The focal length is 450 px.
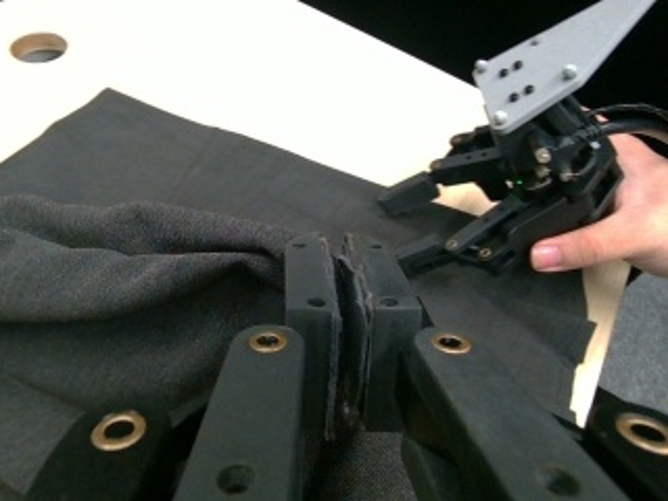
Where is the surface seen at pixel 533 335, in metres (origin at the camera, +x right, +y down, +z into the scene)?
(0.127, 0.054, 0.300)

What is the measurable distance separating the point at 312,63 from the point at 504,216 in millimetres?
262

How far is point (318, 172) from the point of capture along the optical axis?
0.356 metres

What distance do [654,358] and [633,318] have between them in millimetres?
98

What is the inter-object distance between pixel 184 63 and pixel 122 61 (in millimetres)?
55

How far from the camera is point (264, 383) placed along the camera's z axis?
6.3 cm

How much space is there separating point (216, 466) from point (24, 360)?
0.222 metres

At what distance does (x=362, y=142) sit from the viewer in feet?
1.265

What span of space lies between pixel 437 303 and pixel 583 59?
158mm

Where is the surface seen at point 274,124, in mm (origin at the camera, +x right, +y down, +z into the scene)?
(-51, -107, 380)

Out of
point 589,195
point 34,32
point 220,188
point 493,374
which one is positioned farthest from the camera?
point 34,32

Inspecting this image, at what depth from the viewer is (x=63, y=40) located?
399mm

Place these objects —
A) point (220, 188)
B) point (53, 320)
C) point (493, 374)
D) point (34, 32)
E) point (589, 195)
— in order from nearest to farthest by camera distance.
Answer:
point (493, 374) → point (53, 320) → point (589, 195) → point (220, 188) → point (34, 32)

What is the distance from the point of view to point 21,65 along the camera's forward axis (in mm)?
370

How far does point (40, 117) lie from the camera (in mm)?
340

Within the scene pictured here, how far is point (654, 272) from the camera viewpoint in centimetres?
27.5

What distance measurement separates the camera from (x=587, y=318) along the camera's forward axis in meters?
0.311

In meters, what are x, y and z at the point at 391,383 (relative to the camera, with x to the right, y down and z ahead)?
(0.011, 0.025, 0.087)

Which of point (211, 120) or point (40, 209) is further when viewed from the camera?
point (211, 120)

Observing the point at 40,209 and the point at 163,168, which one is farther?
the point at 163,168

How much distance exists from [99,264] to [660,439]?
0.221 metres

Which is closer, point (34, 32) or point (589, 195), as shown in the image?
point (589, 195)

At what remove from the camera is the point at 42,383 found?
0.213 metres
